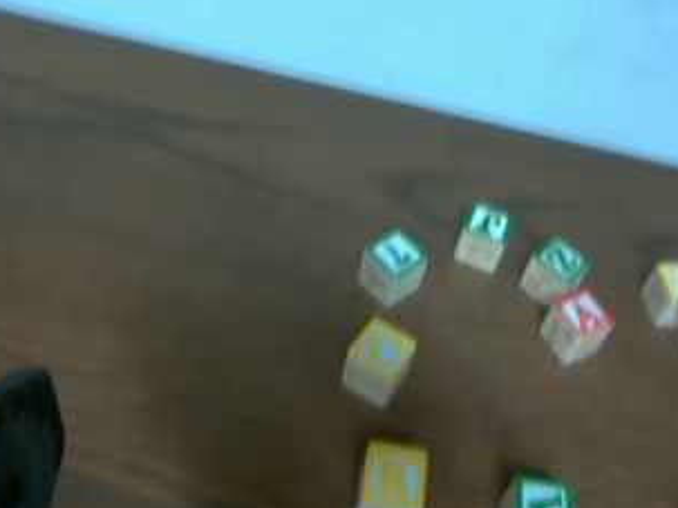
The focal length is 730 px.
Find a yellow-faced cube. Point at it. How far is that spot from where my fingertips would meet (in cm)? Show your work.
Where the fingertips would meet: at (398, 410), depth ≈ 9.5 cm
Yellow-faced cube: at (383, 350), depth ≈ 40.5 cm
Ahead = object depth - fingertip depth = 40.5 - 9.5 = 31.0 cm
Right of the fingertips ≈ -1.1 cm
Down from the fingertips ≈ 7.6 cm
Distance = √(ahead² + right² + down²) = √(31.0² + (-1.1)² + 7.6²) = 31.9 cm
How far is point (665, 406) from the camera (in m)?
0.448
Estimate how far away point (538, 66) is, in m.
0.585
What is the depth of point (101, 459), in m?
0.363
